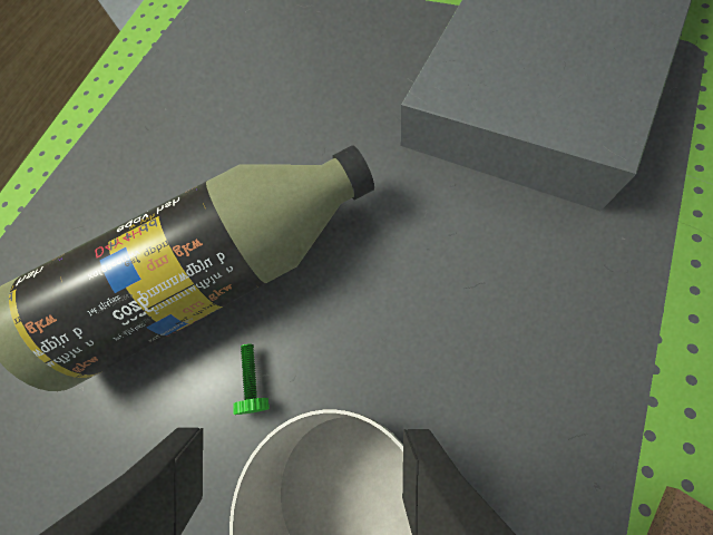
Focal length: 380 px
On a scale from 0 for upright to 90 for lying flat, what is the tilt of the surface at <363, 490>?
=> 90 degrees
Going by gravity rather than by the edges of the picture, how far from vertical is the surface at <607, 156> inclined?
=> 89 degrees
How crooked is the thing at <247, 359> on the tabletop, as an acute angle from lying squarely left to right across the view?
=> 80 degrees
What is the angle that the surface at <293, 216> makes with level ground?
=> 52 degrees
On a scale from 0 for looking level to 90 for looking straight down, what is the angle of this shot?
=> 67 degrees
